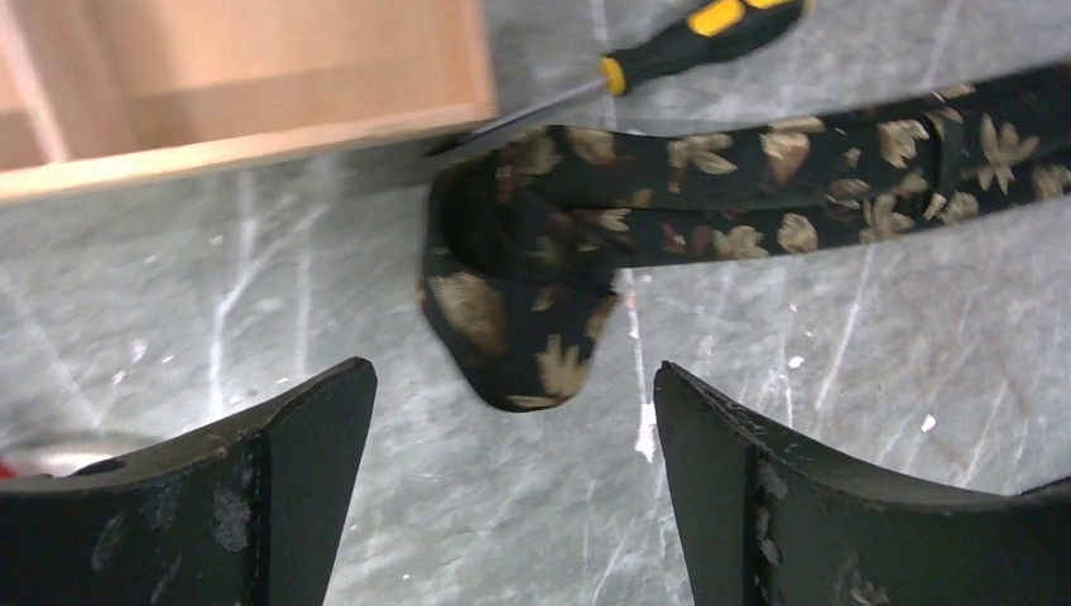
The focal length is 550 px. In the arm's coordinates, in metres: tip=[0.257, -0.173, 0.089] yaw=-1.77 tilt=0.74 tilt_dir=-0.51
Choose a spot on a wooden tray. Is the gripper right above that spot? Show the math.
Wooden tray: pixel (158, 89)
Going straight down, the gripper lands at: (497, 351)
Gap right in the picture ≈ -0.102 m
Gap up in the picture ≈ 0.080 m
Picture right, in the arm's axes = (cos(yaw), sin(yaw)) = (cos(-1.77), sin(-1.77)) = (-0.198, -0.980)
Picture up, in the arm's axes = (-sin(yaw), cos(yaw)) = (0.980, -0.198)
Move = gap right × picture right + gap up × picture up = -0.102 × (-0.198, -0.980) + 0.080 × (0.980, -0.198) = (0.099, 0.084) m
Target = tip + move = (0.257, -0.173) + (0.099, 0.084) = (0.356, -0.089) m
Length of the move = √(0.099² + 0.084²) = 0.130 m
Lined up (within 0.02 m)? 0.130 ≥ 0.02, so no
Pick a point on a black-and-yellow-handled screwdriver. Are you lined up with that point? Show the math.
Black-and-yellow-handled screwdriver: pixel (734, 25)
Going straight down, the gripper lands at: (497, 351)
Gap right in the picture ≈ 0.095 m
Gap up in the picture ≈ 0.111 m
Picture right, in the arm's axes = (cos(yaw), sin(yaw)) = (cos(-1.77), sin(-1.77)) = (-0.198, -0.980)
Picture up, in the arm's axes = (-sin(yaw), cos(yaw)) = (0.980, -0.198)
Move = gap right × picture right + gap up × picture up = 0.095 × (-0.198, -0.980) + 0.111 × (0.980, -0.198) = (0.090, -0.115) m
Target = tip + move = (0.257, -0.173) + (0.090, -0.115) = (0.347, -0.288) m
Length of the move = √(0.090² + (-0.115)²) = 0.146 m
Lined up (within 0.02 m)? 0.146 ≥ 0.02, so no
